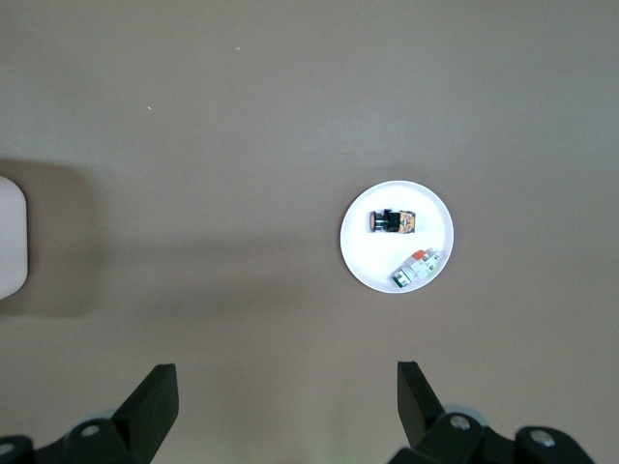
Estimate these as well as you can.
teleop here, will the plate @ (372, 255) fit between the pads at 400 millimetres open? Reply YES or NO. YES
